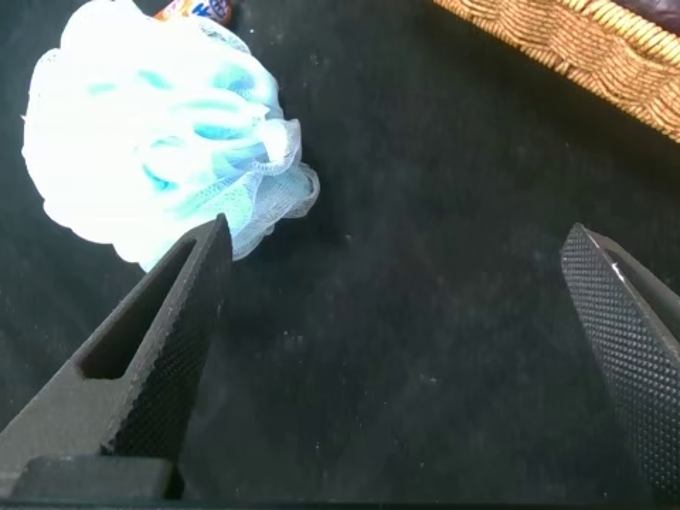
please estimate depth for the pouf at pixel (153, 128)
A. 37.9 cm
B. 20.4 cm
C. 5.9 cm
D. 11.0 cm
B
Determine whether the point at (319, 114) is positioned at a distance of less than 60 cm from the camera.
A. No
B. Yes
B
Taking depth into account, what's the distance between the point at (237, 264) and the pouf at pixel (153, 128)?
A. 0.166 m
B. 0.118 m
B
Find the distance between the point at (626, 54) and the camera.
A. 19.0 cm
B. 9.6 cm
A
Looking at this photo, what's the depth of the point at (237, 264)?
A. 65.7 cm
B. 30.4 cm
B
